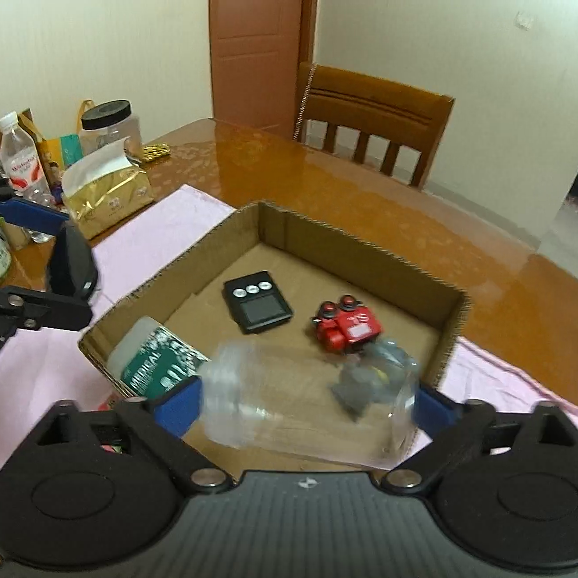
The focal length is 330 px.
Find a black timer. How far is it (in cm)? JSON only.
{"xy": [255, 302], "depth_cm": 32.3}
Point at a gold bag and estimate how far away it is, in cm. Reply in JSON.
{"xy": [105, 195], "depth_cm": 39.1}
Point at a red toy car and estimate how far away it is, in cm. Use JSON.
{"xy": [347, 326], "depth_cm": 29.2}
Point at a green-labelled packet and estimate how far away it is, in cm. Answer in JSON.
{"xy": [158, 362], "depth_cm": 24.1}
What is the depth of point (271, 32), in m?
1.395
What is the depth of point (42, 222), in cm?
16.8
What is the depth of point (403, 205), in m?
0.494
